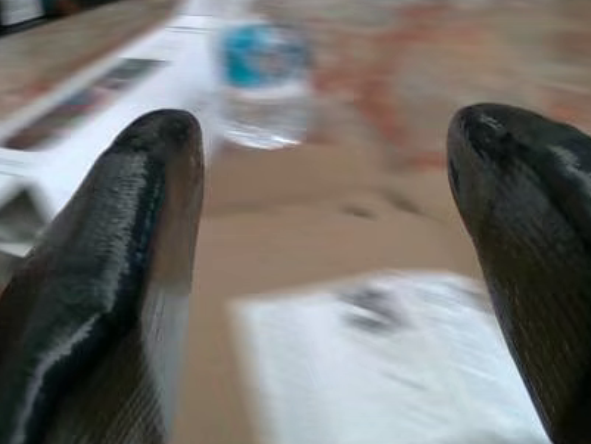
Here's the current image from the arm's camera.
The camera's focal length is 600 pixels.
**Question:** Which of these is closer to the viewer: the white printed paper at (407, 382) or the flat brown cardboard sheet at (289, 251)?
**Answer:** white printed paper

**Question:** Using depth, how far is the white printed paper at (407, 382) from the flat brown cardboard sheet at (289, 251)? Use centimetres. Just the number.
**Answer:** 7.9

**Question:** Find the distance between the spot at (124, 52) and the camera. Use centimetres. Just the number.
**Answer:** 41.4

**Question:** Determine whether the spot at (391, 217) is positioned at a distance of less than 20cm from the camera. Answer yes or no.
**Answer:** No

